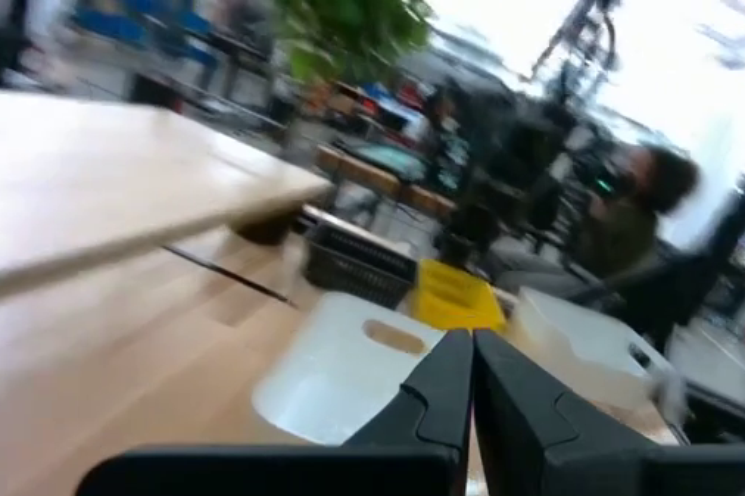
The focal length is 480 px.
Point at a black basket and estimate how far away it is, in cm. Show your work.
Pixel: (354, 267)
Endpoints: (310, 249), (407, 291)
Size in pixels = sqrt((407 - 310)^2 + (291 - 249)^2) = 106 px
Real size: about 13.5 cm
Distance from the camera = focal length * real size / size in pixels = 480 * 13.5 / 106 = 61.1 cm
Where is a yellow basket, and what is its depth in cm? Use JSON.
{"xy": [449, 314], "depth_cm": 60.7}
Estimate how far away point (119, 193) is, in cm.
26.5
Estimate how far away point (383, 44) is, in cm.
57.4
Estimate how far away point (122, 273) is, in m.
0.467
